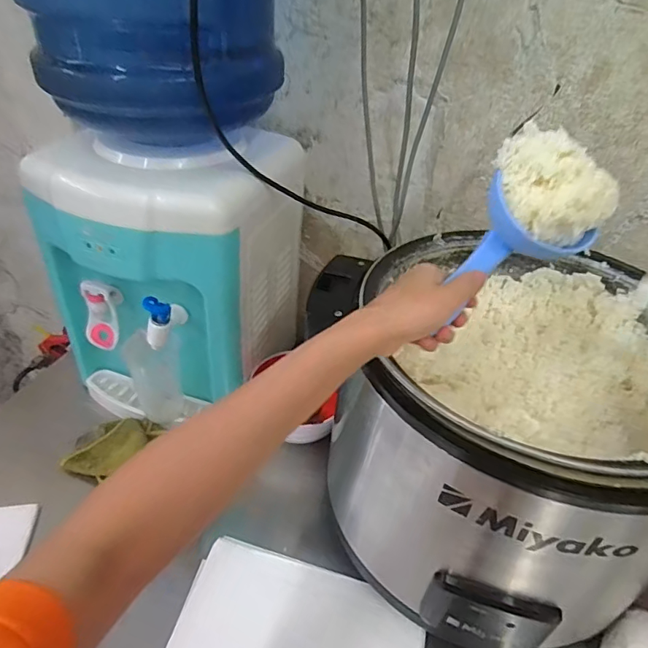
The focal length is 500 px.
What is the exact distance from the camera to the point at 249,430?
0.299 m

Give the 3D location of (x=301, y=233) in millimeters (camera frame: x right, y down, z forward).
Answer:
(-36, -140, 769)

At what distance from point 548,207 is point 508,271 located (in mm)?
243

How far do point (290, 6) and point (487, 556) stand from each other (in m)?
0.672

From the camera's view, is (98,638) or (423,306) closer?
(98,638)

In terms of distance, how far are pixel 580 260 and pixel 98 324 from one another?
2.008 feet

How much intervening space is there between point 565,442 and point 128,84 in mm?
555

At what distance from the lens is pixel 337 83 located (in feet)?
2.137

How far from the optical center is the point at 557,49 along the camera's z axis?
1.791 feet

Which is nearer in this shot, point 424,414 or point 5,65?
point 424,414

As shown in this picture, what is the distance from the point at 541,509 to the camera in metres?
0.443

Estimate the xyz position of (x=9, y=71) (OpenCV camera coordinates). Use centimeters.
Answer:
(-54.8, -44.0, 86.4)

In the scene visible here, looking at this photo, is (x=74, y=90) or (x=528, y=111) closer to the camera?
(x=74, y=90)

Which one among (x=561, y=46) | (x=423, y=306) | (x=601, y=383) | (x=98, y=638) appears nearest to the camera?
(x=98, y=638)

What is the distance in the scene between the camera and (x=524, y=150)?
39.3cm

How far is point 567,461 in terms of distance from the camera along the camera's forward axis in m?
0.344

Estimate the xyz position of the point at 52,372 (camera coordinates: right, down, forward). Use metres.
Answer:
(-0.443, 0.079, 0.806)

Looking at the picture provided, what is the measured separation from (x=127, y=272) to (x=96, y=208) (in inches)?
3.23

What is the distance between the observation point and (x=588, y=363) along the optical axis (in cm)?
49.7

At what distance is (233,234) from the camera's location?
53.8cm

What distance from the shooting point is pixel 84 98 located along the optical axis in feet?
1.752

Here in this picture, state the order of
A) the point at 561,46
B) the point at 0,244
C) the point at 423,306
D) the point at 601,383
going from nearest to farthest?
the point at 423,306 < the point at 601,383 < the point at 561,46 < the point at 0,244

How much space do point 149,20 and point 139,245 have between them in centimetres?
21.6
